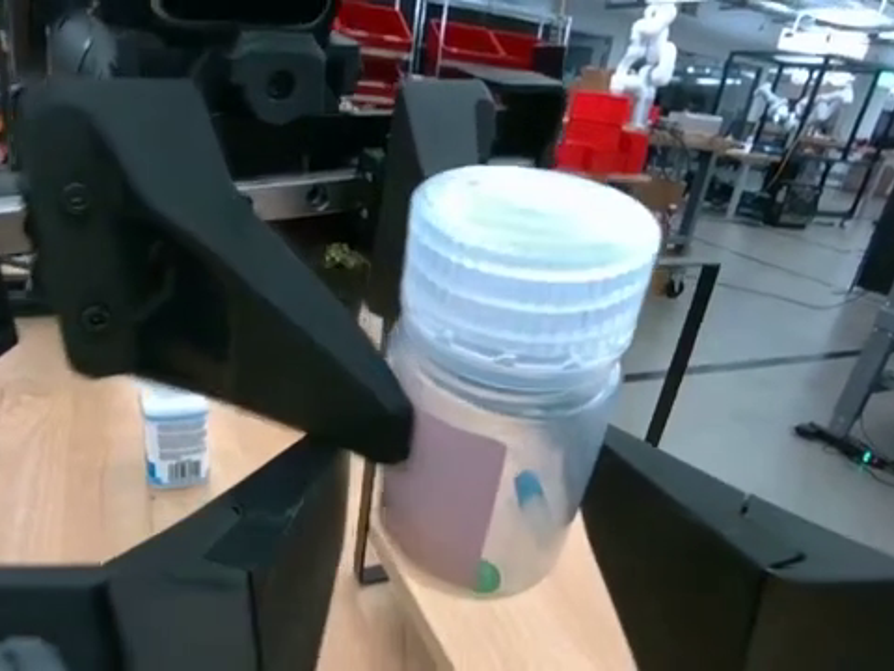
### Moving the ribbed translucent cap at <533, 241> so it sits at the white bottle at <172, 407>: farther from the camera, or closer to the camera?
Farther.

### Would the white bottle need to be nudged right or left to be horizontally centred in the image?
Right.

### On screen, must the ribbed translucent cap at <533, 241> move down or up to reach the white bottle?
Down.

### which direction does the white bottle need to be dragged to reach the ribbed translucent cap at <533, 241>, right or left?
Right.

